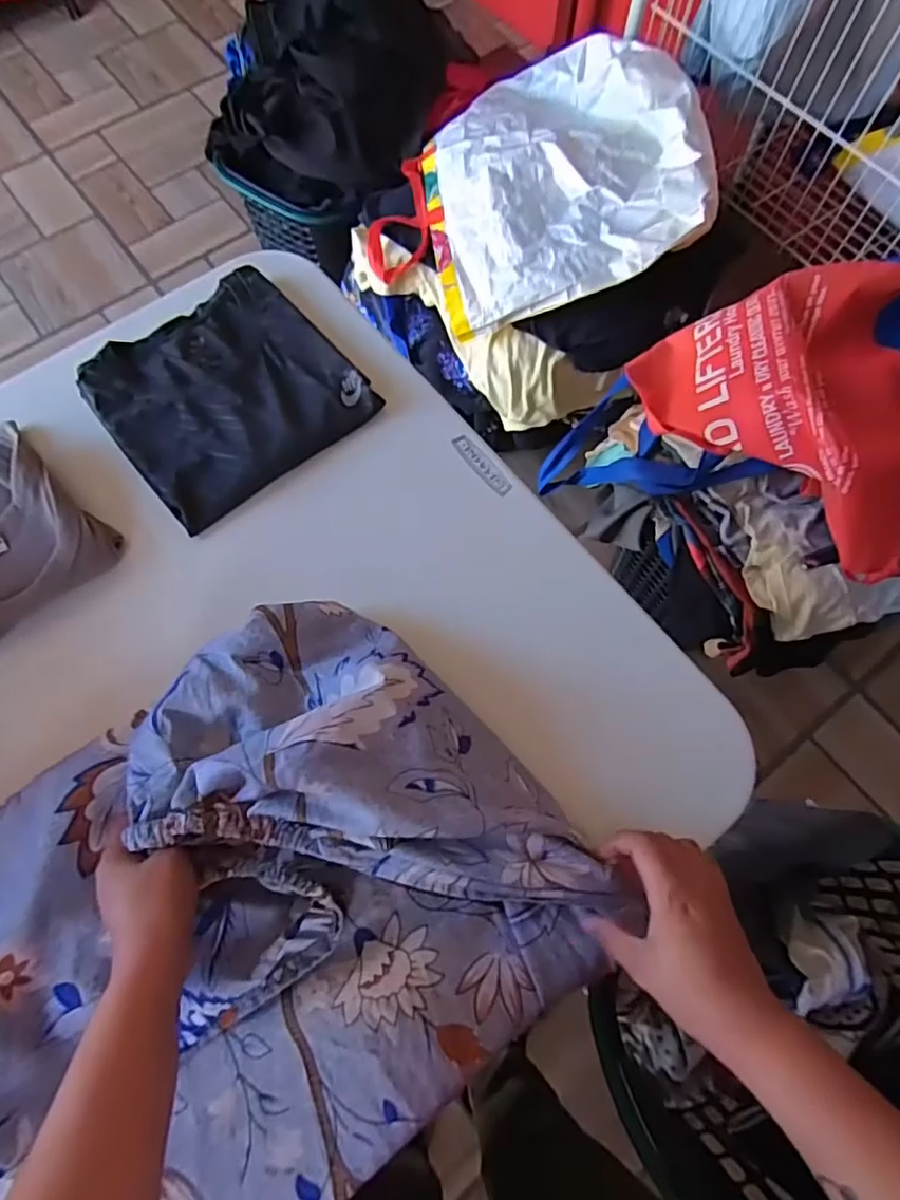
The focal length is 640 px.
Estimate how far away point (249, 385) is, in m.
0.618
